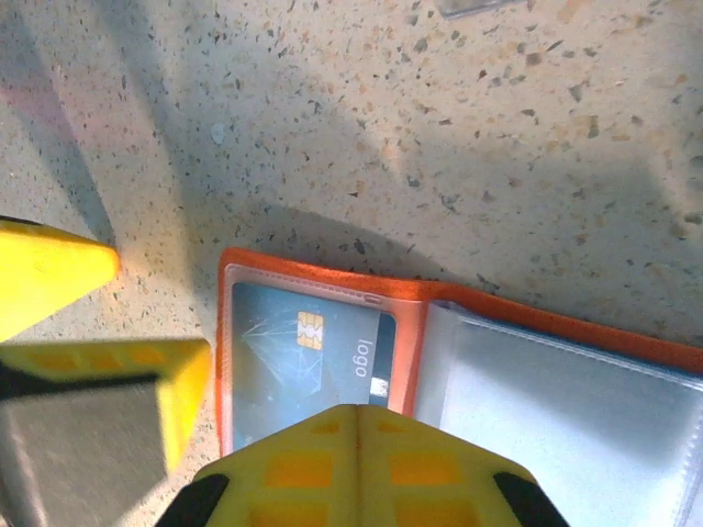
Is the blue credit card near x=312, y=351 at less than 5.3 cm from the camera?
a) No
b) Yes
a
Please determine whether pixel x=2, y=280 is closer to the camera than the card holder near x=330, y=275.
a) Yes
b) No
b
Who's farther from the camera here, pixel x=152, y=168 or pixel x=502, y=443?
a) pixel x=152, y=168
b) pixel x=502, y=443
a
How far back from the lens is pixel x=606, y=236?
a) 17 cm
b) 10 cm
b
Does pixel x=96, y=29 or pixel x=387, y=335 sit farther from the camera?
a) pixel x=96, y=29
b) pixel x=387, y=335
a
